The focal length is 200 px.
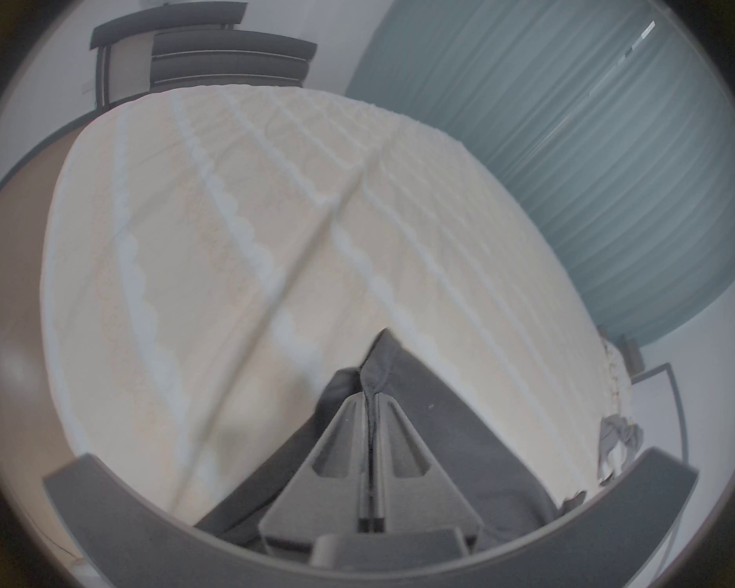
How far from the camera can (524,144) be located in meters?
0.889

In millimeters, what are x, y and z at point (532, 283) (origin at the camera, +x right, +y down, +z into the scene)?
(345, -21, 353)

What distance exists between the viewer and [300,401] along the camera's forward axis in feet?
0.318

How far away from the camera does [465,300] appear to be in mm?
204

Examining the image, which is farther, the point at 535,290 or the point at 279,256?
the point at 535,290

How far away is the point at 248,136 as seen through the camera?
17.3 centimetres

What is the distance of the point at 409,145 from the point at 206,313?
1.547 ft

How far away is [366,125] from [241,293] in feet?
1.331

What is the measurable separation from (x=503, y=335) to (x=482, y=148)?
1.483m

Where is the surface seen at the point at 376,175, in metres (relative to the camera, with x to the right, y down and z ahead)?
(0.011, -0.152, 0.239)

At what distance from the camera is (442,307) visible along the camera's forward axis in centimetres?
18.2

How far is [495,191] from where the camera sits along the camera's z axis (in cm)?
64.0

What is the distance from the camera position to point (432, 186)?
31.3cm

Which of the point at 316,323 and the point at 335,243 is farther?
the point at 335,243

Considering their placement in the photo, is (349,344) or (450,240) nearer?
(349,344)

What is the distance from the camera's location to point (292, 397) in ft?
0.315

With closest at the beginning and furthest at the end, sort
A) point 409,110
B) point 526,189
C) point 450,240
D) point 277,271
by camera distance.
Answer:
point 277,271
point 450,240
point 526,189
point 409,110

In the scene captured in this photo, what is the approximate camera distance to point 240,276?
11.0cm

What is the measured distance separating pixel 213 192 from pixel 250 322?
0.112 meters

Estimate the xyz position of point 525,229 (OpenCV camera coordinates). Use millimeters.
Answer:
(572, -236, 603)

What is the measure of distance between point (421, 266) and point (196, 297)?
18.1 cm

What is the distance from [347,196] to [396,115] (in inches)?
22.85

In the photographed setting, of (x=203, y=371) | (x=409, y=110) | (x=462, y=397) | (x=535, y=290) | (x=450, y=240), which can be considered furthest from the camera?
(x=409, y=110)
